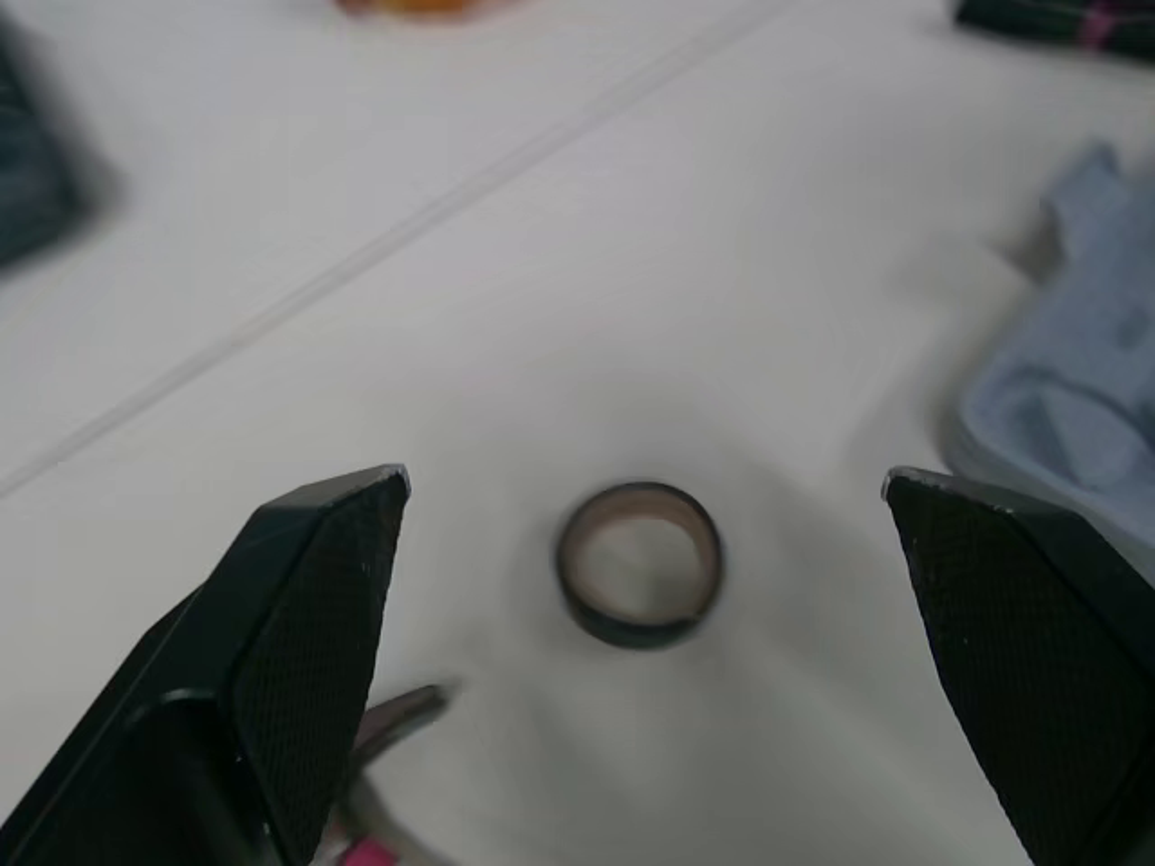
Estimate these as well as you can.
Let me know whether the tape roll at pixel (639,500) exceeds 3.8 inches in width. Write 1 for yes and 0 for no.
0
At what distance from the camera does the tape roll at pixel (639,500) appear? I need it in inches. No need to be exact.
7 inches from the camera.
